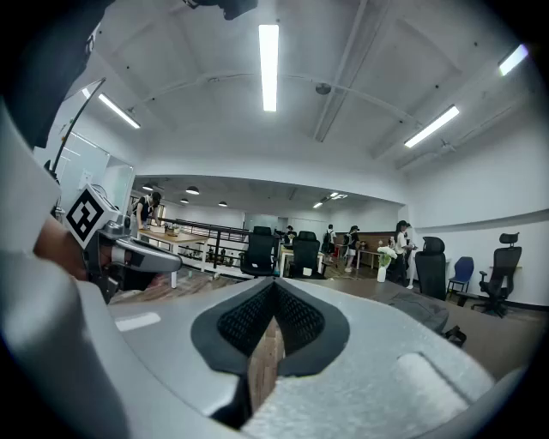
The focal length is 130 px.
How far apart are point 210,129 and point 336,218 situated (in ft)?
16.817

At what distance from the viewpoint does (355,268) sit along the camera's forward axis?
3.746m

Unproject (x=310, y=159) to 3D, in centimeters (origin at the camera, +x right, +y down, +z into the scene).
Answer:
(79.8, -121.5, 267.4)

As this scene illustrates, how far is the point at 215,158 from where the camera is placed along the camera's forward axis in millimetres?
2624

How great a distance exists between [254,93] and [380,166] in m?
3.383

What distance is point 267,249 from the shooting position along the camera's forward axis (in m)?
2.234

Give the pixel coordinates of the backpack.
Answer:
[421, 306]

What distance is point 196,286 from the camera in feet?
5.469

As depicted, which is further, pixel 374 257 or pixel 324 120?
pixel 374 257

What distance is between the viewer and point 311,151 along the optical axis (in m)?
2.697

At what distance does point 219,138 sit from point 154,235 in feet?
8.009

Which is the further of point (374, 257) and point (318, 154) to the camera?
point (374, 257)

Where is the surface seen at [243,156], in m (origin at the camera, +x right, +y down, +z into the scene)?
(-0.666, -1.253, 2.638)

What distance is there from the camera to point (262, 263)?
2.148 metres

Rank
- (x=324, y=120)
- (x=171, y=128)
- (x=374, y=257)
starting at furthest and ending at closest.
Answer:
1. (x=374, y=257)
2. (x=171, y=128)
3. (x=324, y=120)

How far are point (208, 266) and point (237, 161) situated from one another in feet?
7.489

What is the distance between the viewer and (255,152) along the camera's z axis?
2654 mm

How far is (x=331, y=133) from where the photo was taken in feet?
8.194
